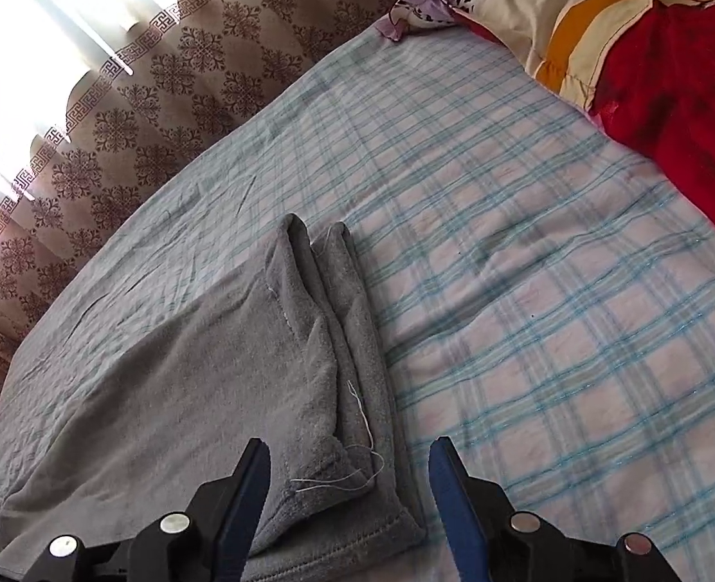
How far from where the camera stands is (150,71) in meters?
0.740

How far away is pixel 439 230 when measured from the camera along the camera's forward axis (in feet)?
0.793

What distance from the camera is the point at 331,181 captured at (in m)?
0.359

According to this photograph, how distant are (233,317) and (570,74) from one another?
0.984ft

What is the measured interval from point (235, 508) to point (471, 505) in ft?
0.176

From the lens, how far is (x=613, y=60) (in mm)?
175

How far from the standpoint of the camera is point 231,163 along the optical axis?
22.11 inches

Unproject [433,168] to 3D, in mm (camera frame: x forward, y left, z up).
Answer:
(282, -56, 91)

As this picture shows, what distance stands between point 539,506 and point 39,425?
73.8cm

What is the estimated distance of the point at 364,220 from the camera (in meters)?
0.295

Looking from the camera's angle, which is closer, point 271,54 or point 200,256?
point 200,256

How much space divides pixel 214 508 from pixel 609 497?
11.7 centimetres

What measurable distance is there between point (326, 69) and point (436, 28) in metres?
0.178

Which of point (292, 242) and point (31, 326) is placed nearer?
point (292, 242)

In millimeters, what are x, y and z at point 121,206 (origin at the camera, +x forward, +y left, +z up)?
(888, 606, 238)

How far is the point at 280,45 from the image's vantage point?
0.763 meters

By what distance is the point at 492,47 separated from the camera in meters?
0.342

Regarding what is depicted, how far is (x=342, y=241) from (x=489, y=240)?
98 millimetres

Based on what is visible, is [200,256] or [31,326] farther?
[31,326]

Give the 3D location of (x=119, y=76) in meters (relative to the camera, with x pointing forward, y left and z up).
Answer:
(0.687, 0.525, 0.510)

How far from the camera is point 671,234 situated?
13.8 cm

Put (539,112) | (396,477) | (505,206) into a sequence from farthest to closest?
1. (539,112)
2. (505,206)
3. (396,477)

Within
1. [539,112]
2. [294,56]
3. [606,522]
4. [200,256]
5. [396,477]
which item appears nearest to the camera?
[606,522]
